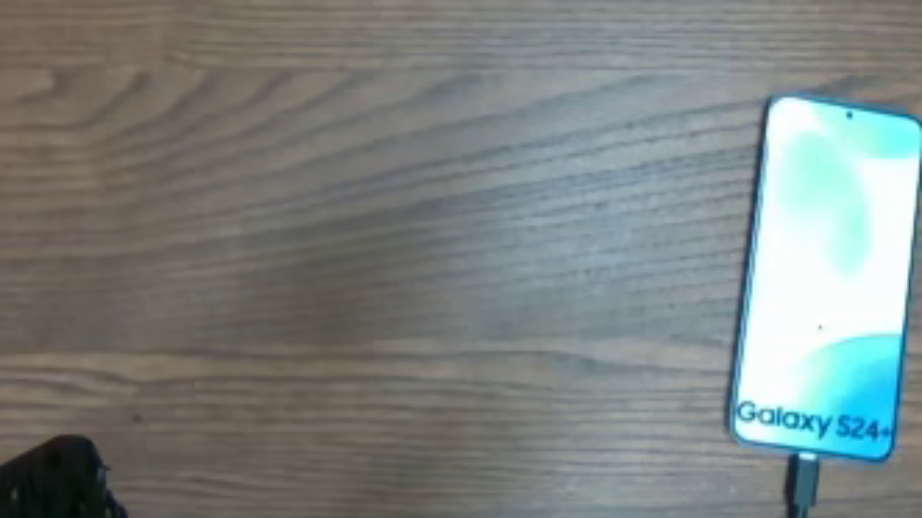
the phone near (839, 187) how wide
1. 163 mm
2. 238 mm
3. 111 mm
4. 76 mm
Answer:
4
